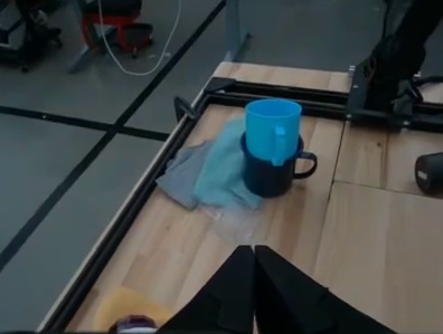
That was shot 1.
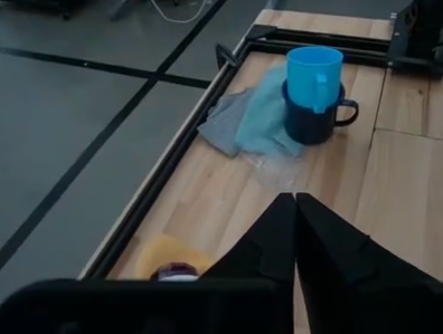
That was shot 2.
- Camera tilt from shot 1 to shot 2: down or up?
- Down
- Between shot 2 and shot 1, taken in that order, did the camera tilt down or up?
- Up
